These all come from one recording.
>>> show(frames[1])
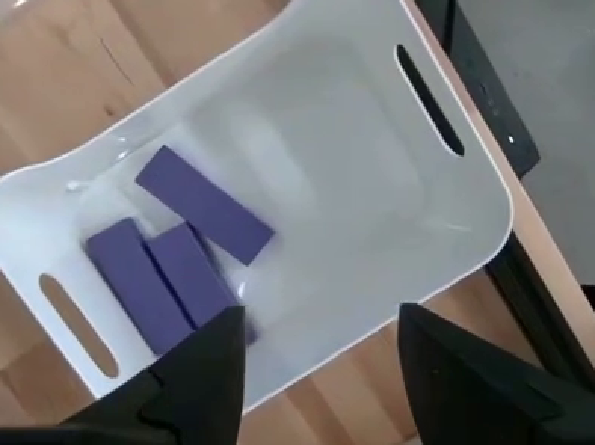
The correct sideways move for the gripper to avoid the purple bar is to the right.
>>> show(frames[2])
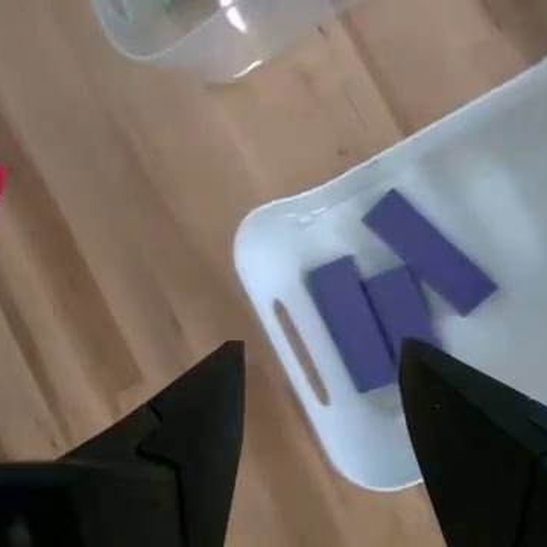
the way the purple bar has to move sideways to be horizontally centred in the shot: left.
